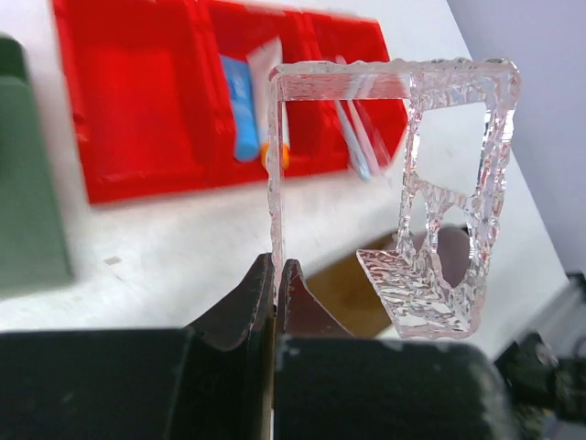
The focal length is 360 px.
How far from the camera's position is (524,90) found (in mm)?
667

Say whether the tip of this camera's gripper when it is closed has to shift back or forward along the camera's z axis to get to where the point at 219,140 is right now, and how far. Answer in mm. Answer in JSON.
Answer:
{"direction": "forward", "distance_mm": 179}

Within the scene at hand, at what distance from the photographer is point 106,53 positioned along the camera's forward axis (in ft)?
1.183

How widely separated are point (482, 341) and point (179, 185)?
1.610 ft

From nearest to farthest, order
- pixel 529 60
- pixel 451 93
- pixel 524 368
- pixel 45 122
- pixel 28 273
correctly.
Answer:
pixel 451 93 < pixel 28 273 < pixel 45 122 < pixel 524 368 < pixel 529 60

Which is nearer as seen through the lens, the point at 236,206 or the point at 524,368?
the point at 236,206

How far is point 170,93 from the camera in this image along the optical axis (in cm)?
38.4

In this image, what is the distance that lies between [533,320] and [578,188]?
260 millimetres

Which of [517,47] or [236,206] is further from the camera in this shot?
[517,47]

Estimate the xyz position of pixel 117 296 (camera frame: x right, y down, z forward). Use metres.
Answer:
(-0.159, 0.066, 0.328)

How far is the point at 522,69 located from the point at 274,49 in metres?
0.521

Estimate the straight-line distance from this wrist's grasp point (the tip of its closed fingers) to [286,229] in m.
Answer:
0.274

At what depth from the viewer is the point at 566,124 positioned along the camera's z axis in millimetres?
635

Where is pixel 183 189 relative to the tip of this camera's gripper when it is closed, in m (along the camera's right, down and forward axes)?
(-0.099, -0.051, 0.198)

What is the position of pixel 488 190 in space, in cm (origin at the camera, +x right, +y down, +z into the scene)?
(6.9, -1.2, 12.5)

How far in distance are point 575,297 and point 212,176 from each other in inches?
28.81

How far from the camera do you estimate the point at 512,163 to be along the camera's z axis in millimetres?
676

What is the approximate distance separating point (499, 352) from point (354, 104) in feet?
1.429

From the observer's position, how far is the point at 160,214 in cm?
36.0

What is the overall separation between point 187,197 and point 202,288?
9.5 centimetres

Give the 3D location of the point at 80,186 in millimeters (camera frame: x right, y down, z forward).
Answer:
(-196, -35, 332)

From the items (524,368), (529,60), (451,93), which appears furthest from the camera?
(529,60)

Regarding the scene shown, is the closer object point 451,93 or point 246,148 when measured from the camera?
point 451,93

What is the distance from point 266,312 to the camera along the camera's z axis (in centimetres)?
8.8

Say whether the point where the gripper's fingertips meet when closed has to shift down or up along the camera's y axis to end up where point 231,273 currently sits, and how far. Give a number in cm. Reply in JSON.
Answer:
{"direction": "down", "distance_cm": 3.5}

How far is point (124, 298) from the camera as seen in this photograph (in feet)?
1.084

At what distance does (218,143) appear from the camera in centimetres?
33.0
